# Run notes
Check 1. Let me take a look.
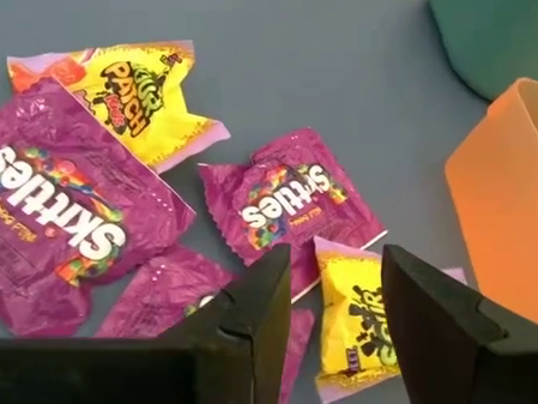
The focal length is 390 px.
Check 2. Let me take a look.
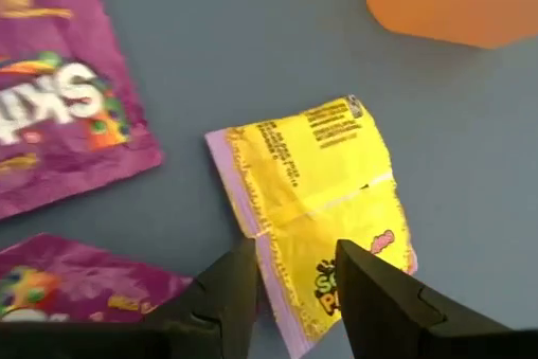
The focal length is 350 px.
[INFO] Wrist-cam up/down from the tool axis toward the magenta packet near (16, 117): up
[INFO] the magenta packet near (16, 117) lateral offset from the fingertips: left: 0.08 m
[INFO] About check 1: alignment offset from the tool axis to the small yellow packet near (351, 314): right: 0.01 m; down: 0.04 m
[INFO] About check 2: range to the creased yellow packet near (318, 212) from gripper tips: 0.02 m
